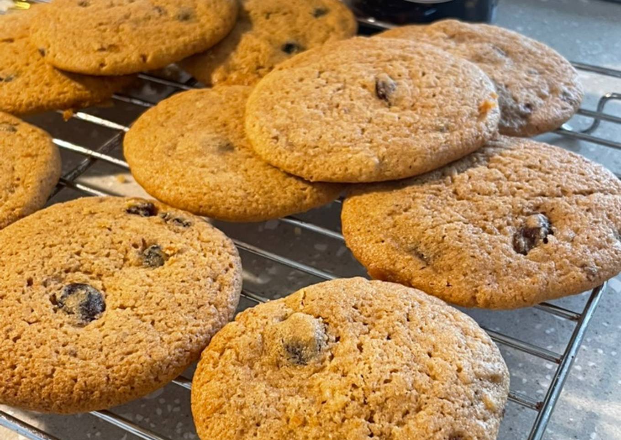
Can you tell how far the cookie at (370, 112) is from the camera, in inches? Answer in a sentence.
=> The cookie at (370, 112) sits about 12.0 inches away.
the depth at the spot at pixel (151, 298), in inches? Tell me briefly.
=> About 10.8 inches from the camera.
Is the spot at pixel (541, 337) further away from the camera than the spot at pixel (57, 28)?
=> no
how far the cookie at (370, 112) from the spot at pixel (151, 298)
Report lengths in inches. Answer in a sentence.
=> They're about 3.3 inches apart.
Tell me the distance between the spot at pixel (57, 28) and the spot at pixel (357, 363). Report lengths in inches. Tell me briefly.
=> About 6.5 inches apart.
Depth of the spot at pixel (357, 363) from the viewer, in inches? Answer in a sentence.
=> The spot at pixel (357, 363) sits about 10.0 inches away.
